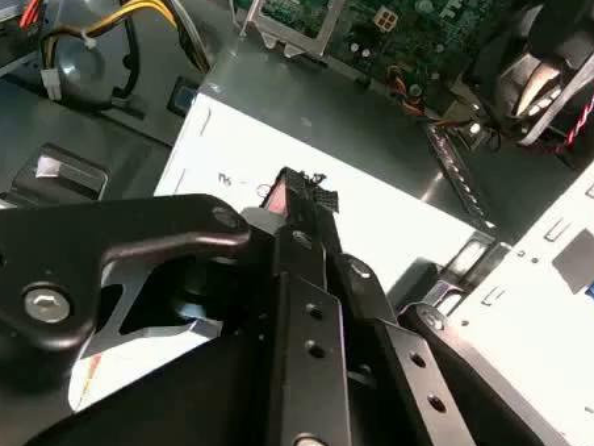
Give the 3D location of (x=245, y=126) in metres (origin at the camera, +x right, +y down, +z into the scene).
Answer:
(-0.020, -0.037, 0.201)

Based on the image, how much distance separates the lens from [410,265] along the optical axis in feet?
0.76

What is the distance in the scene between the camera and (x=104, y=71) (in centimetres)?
33.7

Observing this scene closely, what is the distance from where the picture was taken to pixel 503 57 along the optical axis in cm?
26.1

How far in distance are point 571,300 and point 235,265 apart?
414 millimetres

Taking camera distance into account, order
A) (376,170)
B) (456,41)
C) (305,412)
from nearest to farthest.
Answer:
(305,412) → (376,170) → (456,41)

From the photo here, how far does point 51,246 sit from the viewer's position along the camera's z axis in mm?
79

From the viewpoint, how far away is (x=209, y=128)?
0.660ft

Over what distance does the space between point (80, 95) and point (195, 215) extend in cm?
27.7

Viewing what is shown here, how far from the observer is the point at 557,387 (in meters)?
0.50

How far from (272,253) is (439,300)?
134 mm

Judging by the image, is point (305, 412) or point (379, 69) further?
point (379, 69)

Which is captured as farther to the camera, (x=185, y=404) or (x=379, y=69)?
(x=379, y=69)

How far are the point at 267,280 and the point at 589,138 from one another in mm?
153

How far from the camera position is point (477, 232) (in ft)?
0.73

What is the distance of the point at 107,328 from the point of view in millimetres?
90

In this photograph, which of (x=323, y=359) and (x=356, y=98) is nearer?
(x=323, y=359)

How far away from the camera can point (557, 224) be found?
0.20m

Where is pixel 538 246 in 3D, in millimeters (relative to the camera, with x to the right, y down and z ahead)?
(95, 9, 209)

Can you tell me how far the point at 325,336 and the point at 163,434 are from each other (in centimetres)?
3.3

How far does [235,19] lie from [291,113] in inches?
3.97

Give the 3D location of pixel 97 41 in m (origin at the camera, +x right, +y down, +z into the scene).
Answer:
(-0.128, -0.117, 0.330)

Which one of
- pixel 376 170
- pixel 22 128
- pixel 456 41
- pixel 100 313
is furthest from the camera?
pixel 456 41
